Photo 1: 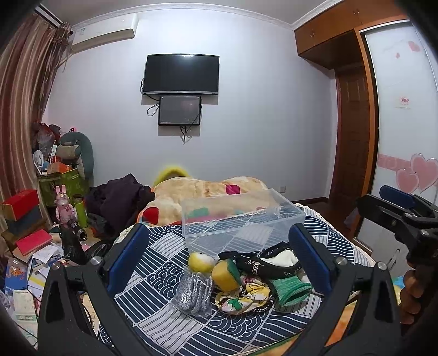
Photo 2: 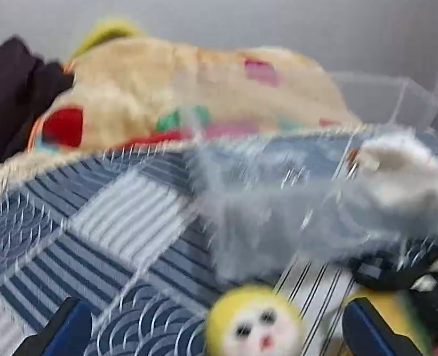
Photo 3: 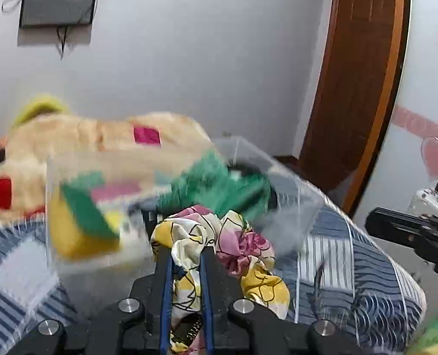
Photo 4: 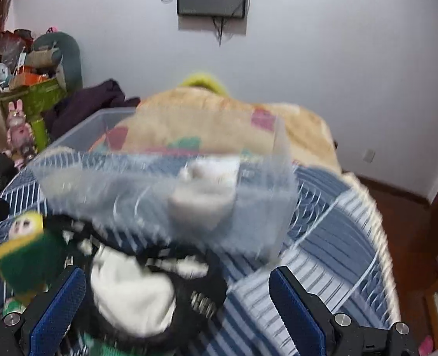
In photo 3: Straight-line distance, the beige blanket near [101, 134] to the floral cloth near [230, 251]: 68 centimetres.
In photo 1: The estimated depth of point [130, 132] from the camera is 144 centimetres.
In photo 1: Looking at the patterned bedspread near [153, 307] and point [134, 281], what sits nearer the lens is the patterned bedspread near [153, 307].
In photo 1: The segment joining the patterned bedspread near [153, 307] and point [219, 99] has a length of 168 centimetres.
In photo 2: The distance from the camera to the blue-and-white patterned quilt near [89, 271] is 19 centimetres.
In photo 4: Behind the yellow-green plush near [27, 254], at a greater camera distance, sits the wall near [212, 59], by 126 centimetres.
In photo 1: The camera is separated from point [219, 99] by 156 centimetres.
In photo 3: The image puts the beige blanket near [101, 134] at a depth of 69 centimetres.
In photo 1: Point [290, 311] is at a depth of 18 centimetres.
